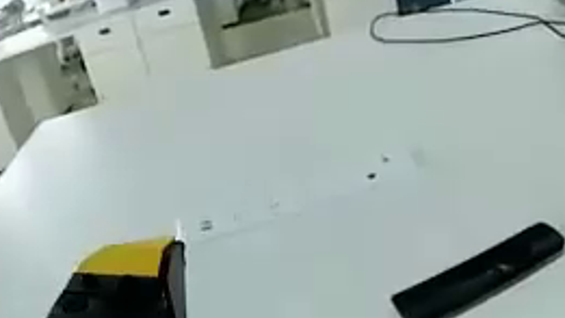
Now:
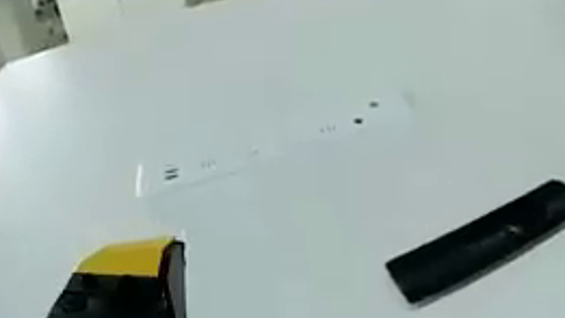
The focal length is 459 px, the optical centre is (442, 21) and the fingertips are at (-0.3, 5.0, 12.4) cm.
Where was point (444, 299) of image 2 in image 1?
out of view
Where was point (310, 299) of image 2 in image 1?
out of view
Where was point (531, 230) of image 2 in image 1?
[518, 266]
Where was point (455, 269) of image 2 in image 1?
[454, 299]
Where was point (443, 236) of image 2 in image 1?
[442, 272]
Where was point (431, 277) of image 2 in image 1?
[432, 308]
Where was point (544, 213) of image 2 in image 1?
[529, 251]
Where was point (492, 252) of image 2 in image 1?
[485, 284]
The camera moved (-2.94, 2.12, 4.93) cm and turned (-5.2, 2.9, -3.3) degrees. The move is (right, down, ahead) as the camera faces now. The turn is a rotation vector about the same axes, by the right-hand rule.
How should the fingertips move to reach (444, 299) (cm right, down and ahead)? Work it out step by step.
Same point in image 1: out of view, so can't triangulate
Estimated depth ≈ 25.6 cm
Right of the camera ≈ 0.1 cm
Down from the camera ≈ 17.8 cm
From the fingertips = (right, down, depth) − fingertips = (0.1, 17.8, 25.6) − (-0.3, 5.0, 12.4) = (0.4, 12.8, 13.2) cm
Is that point where the fingertips would close? no
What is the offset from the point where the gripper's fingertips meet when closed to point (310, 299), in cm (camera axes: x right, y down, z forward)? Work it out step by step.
Same point in image 1: out of view, so can't triangulate
Estimated depth ≈ 25.7 cm
Right of the camera ≈ -8.8 cm
Down from the camera ≈ 18.6 cm
From the fingertips = (right, down, depth) − fingertips = (-8.8, 18.6, 25.7) − (-0.3, 5.0, 12.4) = (-8.5, 13.6, 13.3) cm
Is that point where the fingertips would close? no
